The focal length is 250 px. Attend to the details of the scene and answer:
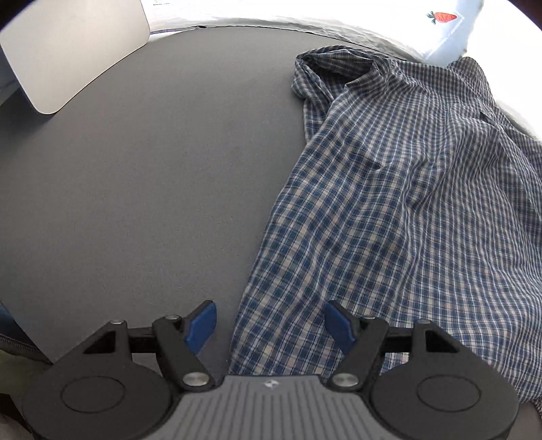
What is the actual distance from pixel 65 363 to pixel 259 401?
0.200 feet

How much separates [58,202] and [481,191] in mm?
513

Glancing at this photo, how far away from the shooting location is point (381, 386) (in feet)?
0.177

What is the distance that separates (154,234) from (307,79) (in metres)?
0.270

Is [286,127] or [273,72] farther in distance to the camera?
[273,72]

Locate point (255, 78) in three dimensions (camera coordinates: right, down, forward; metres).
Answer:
(-0.020, -0.249, 0.319)

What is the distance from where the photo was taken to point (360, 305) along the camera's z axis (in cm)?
17.8

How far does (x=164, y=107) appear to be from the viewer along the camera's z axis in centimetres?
28.8

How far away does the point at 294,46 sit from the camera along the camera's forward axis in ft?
1.287

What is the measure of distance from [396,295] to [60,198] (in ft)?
1.196

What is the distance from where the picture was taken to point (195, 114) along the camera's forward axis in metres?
0.276

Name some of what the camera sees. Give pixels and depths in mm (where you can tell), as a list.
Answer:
- grey table [135,169]: 237 mm
- pale board [67,51]

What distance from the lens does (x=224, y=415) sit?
4.7 centimetres

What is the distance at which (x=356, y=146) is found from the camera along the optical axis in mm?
235

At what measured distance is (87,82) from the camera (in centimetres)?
35.5

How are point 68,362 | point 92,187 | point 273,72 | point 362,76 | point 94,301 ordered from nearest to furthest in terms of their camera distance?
point 68,362
point 94,301
point 92,187
point 362,76
point 273,72

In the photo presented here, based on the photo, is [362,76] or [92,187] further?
[362,76]

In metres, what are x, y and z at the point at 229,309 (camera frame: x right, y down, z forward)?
(-0.029, 0.046, 0.178)
